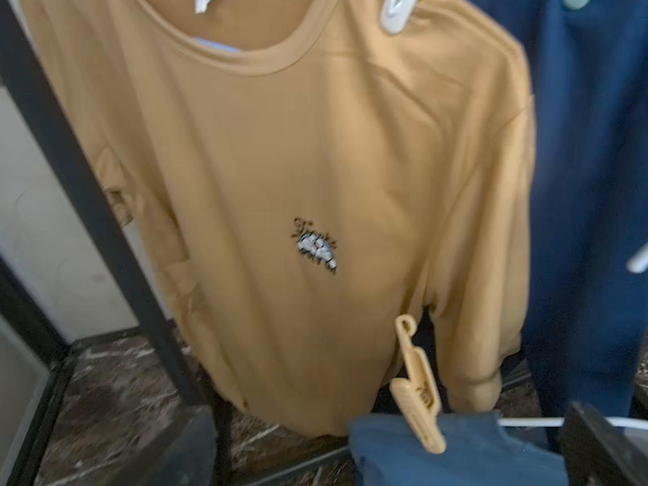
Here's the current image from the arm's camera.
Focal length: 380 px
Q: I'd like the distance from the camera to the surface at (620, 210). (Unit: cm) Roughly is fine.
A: 18 cm
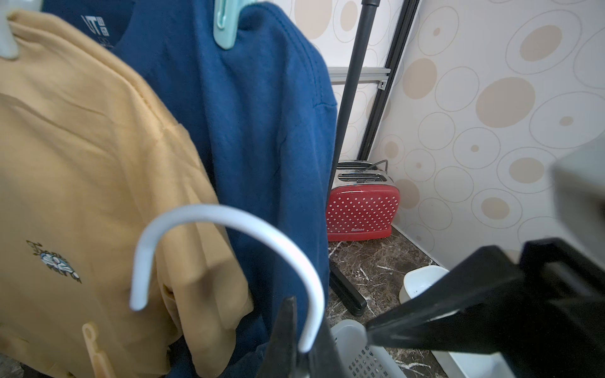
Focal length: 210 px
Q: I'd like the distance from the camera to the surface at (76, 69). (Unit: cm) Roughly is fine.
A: 10 cm
